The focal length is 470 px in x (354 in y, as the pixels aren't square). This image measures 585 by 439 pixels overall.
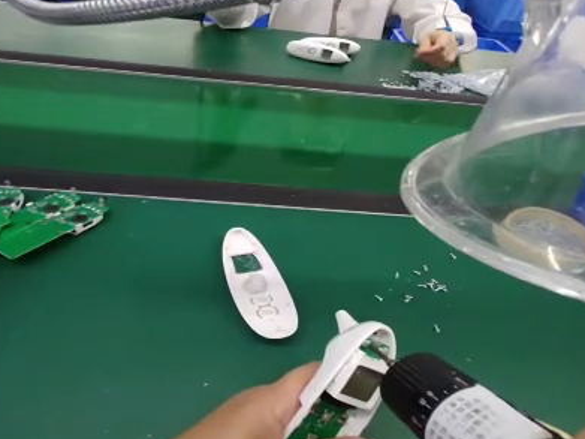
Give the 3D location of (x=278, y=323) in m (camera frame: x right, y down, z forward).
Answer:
(-0.010, 0.090, 0.327)

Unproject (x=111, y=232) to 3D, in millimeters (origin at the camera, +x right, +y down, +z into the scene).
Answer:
(-148, 13, 385)

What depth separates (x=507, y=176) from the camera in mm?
729

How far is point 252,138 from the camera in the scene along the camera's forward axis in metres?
0.91

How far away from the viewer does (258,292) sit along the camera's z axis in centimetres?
35.9

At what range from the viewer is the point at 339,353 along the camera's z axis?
0.24 metres

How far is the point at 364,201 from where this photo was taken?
761 millimetres

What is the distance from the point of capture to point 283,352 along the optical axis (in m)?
0.32

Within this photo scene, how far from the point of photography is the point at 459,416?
6.70 inches

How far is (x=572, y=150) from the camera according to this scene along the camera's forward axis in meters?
0.73

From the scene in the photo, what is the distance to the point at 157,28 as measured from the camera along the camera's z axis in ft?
2.95
